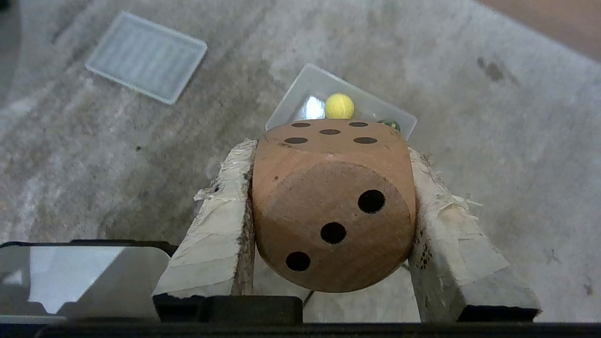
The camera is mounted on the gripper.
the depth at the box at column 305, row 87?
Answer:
28.5 inches or so.
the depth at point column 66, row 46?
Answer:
31.2 inches or so.
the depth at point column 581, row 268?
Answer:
24.1 inches or so.
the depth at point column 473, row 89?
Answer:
27.7 inches or so.
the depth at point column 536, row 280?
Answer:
23.9 inches or so.
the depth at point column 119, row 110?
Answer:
29.0 inches or so.
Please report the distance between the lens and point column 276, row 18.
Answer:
Depth: 30.6 inches.
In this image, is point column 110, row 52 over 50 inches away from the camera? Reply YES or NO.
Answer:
NO
